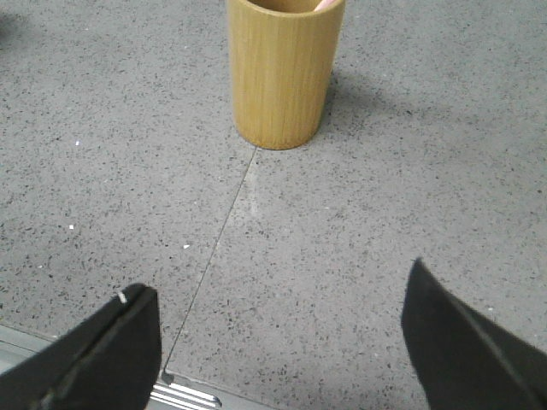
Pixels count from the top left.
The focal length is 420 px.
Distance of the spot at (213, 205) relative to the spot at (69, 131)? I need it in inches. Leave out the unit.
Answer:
5.9
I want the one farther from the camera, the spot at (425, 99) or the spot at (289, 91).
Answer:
spot at (425, 99)
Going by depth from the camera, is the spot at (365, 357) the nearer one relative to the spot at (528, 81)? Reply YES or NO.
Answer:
YES
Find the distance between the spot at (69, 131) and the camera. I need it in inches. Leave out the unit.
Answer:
14.6
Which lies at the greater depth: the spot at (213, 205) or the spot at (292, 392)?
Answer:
spot at (213, 205)
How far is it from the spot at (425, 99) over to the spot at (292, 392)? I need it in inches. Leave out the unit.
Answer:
11.4
